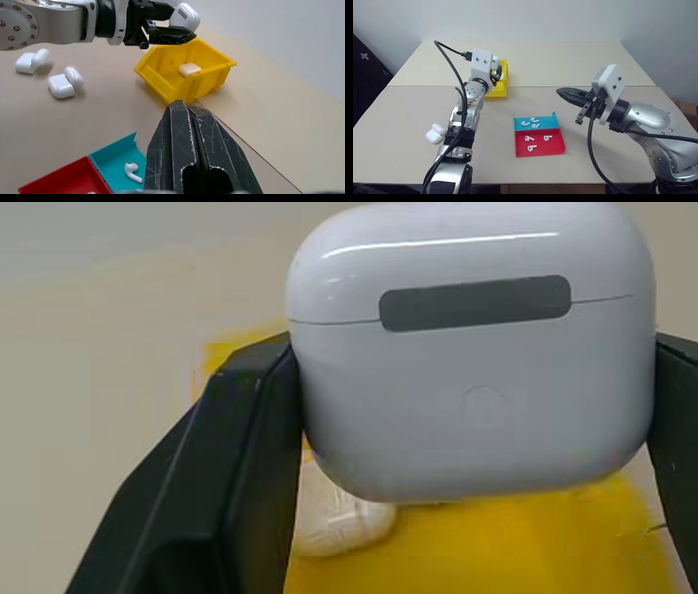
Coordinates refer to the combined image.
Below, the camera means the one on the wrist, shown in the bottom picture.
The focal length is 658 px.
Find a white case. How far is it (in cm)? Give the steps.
Location: (471, 342)
Endpoints: (298, 362), (655, 330)
Size in pixels = sqrt((655 - 298)^2 + (362 - 330)^2) = 358 px
True size: about 4.8 cm
Depth = focal length * true size / size in pixels = 658 * 4.8 / 358 = 8.8 cm
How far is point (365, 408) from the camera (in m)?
0.09
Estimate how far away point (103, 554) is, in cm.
6.2
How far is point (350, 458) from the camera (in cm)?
8.9
